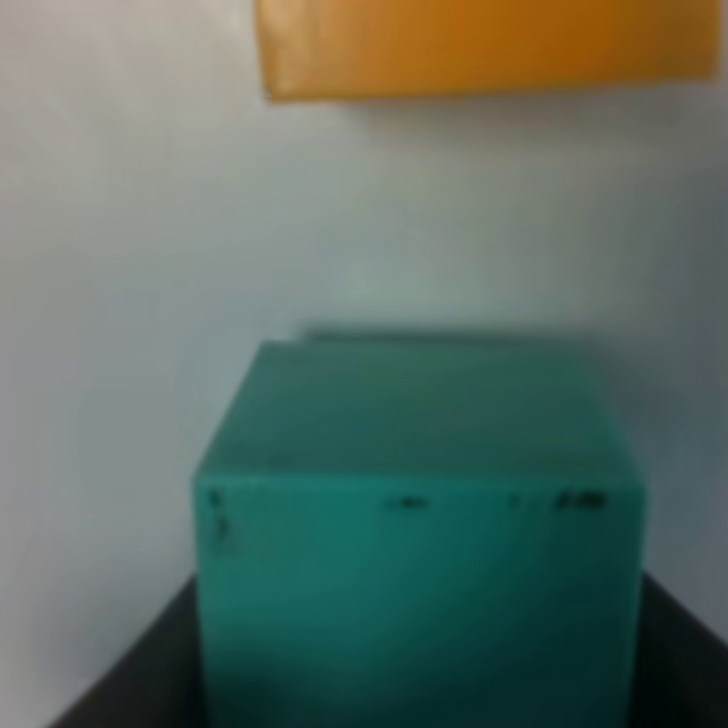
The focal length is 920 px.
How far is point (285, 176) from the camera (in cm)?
11.8
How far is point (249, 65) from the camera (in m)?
0.115
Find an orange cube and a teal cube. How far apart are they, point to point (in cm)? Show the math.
Orange cube: at (492, 46), depth ≈ 9.0 cm
Teal cube: at (416, 514), depth ≈ 9.2 cm
Difference in the image plane ≈ 4.6 cm
Depth difference = 9.2 − 9.0 = 0.2 cm
Straight-line distance = √(difference in the image plane² + depth difference²) = √(4.6² + 0.2²) = 4.6 cm
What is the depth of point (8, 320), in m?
0.124
